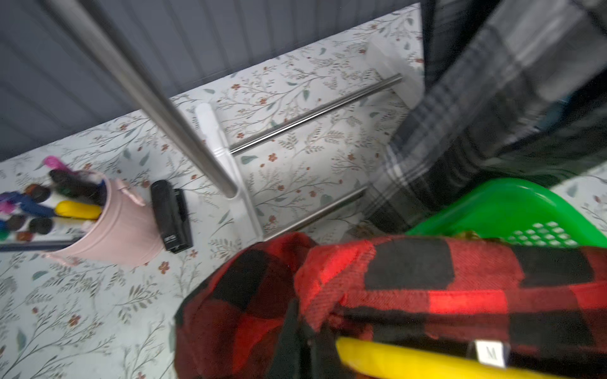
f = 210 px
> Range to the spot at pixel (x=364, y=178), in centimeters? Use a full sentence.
From the viewpoint of this photo, the spot at pixel (x=364, y=178) is 36.2 cm away.
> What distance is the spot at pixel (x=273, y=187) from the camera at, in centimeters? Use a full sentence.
The range from the camera to the spot at pixel (x=273, y=187) is 36.0 cm.
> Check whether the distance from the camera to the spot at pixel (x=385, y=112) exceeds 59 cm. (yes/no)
No.
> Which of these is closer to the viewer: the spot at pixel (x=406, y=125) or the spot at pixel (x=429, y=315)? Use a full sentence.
Of the spot at pixel (x=406, y=125) and the spot at pixel (x=429, y=315), the camera is closer to the spot at pixel (x=429, y=315).
